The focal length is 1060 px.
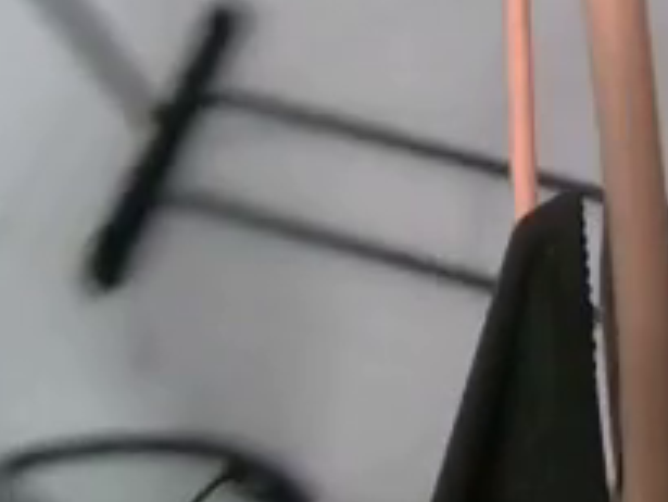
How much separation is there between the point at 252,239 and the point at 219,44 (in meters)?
0.270

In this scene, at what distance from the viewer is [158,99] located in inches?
53.96

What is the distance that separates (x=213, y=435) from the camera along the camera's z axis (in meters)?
1.209

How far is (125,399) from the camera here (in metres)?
1.247

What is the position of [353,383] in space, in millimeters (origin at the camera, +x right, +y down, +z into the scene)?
(25, 147, 1197)

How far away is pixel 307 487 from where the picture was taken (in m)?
1.165

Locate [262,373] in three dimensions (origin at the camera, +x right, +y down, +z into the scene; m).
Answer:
(-0.077, 0.137, 1.223)

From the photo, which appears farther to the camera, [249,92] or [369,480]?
[249,92]

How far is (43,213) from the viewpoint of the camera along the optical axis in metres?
1.355

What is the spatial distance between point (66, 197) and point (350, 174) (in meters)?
0.352

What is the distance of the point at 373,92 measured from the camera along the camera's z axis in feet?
4.325

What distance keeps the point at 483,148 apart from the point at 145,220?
417 millimetres

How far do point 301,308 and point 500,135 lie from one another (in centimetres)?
31.2

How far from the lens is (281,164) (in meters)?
1.310

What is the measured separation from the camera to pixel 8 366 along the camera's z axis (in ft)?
4.234

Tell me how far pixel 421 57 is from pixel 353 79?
9.0cm

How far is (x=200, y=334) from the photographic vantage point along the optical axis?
1.255 metres

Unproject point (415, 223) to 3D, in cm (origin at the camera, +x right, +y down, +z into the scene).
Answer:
(9.9, -3.4, 124.7)

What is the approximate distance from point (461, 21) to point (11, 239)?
24.20 inches
